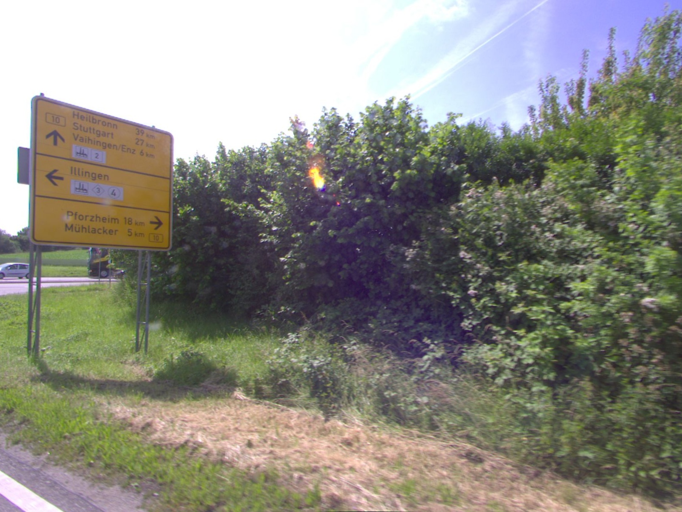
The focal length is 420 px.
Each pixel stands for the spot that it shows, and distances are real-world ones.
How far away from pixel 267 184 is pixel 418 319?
6.11 meters

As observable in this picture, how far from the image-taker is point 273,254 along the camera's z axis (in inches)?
429

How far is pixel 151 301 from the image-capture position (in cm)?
1505

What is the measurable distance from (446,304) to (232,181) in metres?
7.27

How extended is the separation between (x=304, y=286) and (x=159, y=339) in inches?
144

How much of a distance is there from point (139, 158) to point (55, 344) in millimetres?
4436

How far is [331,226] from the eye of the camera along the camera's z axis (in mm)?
7995

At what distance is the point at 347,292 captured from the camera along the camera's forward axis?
31.4 feet

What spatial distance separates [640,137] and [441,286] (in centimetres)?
320

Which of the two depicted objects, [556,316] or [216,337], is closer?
[556,316]

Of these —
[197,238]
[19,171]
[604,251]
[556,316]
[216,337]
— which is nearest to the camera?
[604,251]

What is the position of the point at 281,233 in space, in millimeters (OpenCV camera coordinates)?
(-1339, -487, 9695)

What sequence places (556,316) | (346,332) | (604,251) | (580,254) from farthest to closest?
1. (346,332)
2. (580,254)
3. (556,316)
4. (604,251)

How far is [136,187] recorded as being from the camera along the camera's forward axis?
890 centimetres

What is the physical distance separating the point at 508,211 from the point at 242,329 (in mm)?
6735

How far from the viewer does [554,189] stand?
6406 millimetres

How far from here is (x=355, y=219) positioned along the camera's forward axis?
831 cm

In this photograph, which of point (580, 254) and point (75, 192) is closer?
point (580, 254)

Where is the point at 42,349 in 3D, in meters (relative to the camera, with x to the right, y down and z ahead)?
(-5.93, 1.79, 8.68)

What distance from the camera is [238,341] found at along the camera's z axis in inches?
348

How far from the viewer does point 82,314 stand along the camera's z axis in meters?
13.6

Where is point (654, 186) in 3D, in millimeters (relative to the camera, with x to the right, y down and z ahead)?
(3586, -763, 4598)
